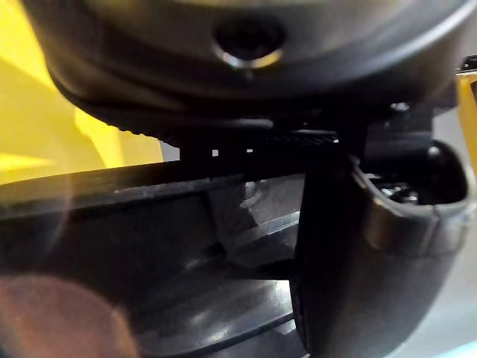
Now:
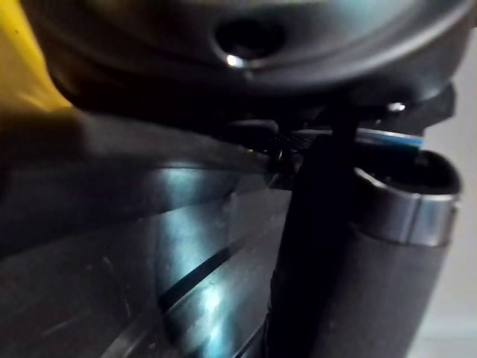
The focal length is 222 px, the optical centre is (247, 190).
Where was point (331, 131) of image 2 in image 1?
on the gripper
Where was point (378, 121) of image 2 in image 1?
on the gripper
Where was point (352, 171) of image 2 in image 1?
on the gripper
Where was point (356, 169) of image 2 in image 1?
on the gripper
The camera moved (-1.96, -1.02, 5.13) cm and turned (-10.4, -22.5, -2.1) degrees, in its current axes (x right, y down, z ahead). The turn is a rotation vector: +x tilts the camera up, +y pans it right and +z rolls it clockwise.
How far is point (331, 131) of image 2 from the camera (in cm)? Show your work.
Match in image 1: it moves with the camera, so can't triangulate
Estimated depth ≈ 5.5 cm
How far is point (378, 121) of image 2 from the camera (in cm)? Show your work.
Match in image 1: it moves with the camera, so can't triangulate
Estimated depth ≈ 5.2 cm
